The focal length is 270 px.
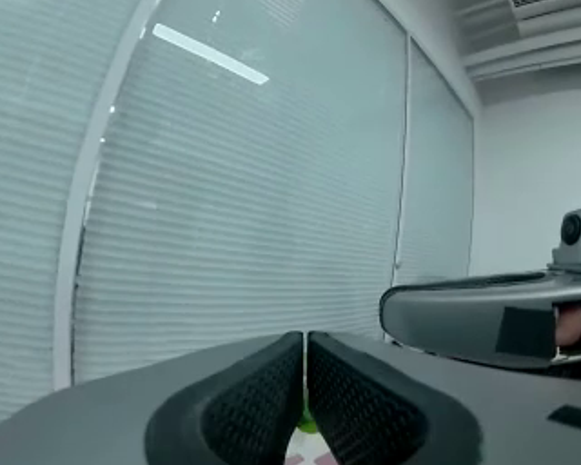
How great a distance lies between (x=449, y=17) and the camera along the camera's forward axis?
158.1 cm

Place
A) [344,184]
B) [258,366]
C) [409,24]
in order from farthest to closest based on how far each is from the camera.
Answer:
[409,24]
[344,184]
[258,366]

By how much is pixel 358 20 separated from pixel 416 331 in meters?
1.26

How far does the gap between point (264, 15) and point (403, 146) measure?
786 mm

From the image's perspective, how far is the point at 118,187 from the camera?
19.81 inches

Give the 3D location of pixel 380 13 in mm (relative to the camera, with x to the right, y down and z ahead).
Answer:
(426, -1038, 1022)

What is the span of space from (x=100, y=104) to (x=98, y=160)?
4.36 inches

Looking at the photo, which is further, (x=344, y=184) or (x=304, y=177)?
(x=344, y=184)

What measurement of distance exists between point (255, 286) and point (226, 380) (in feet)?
2.11

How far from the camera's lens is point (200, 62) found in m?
0.58

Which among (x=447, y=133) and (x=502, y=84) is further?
(x=502, y=84)

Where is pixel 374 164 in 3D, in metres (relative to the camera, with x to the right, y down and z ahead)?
(0.320, -0.255, 0.984)

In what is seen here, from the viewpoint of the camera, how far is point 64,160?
16.94 inches

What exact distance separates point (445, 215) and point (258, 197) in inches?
45.40

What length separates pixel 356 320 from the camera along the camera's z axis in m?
0.95

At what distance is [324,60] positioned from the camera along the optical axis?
0.82m

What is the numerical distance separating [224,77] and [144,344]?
0.66 meters

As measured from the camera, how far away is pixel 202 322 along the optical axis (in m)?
0.62

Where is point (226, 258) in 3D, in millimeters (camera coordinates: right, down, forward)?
(-155, 65, 655)

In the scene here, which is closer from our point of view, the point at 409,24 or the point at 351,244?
the point at 351,244

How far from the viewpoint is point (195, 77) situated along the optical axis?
0.57 metres

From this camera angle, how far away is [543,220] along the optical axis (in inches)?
57.14

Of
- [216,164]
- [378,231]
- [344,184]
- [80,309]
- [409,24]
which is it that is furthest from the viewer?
[409,24]
